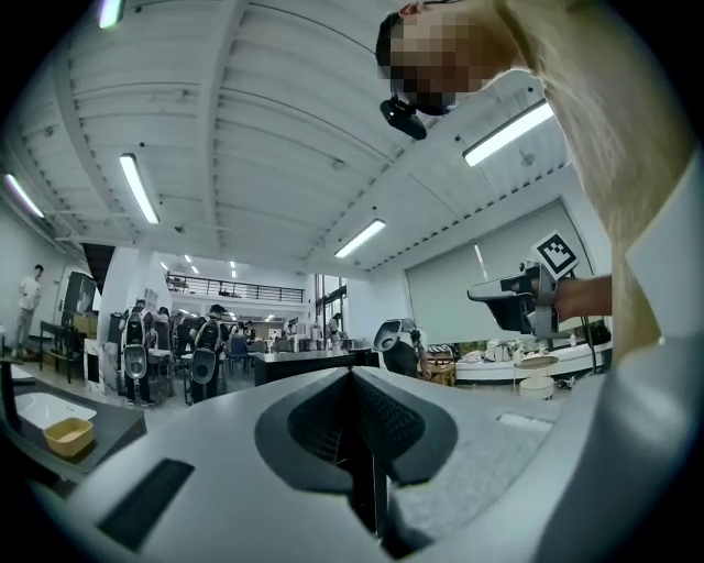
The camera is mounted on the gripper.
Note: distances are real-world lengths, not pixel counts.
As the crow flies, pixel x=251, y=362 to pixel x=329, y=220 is 3.78 m.
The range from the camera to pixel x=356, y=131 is 1.26 m.
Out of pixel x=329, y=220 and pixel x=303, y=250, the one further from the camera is pixel x=303, y=250.
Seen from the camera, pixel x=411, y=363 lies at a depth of 1.81 m.
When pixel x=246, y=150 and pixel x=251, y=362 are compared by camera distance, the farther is pixel x=251, y=362.
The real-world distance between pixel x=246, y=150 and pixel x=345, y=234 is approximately 1.99 m.
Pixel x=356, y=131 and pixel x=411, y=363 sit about 2.55 m from each other.
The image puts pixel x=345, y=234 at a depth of 2.93 m.
